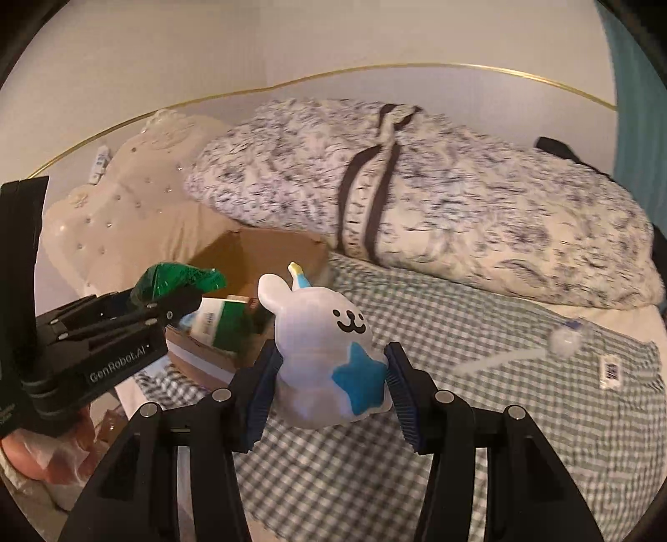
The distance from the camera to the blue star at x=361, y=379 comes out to 9 cm.
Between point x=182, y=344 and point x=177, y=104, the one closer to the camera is point x=182, y=344.
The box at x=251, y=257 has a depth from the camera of 53 cm.
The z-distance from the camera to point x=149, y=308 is 13 cm.
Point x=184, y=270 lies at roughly 18 cm from the camera.
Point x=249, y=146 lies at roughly 76 cm from the camera.
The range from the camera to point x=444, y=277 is 49 cm.
